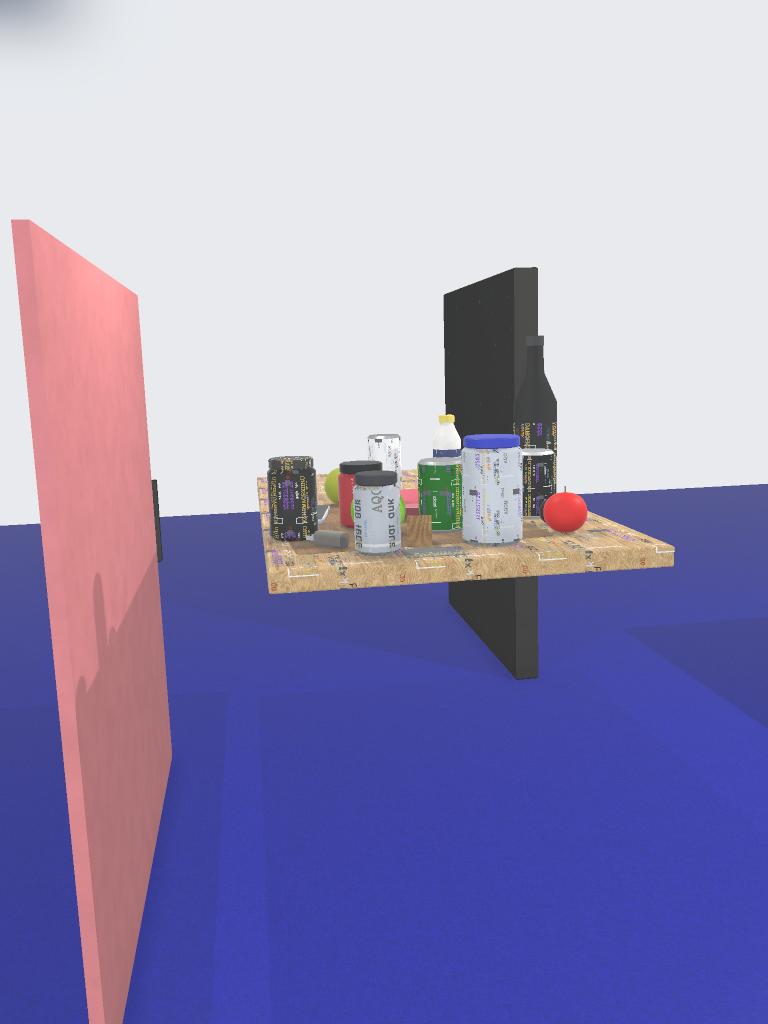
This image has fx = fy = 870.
Prompt: Quick question, how long is the jar at x=377, y=513 in m? Leave out the unit.
Response: 0.11

Prompt: How much jaw opening does the jar at x=377, y=513 require in m? Leave out the unit.
Response: 0.06

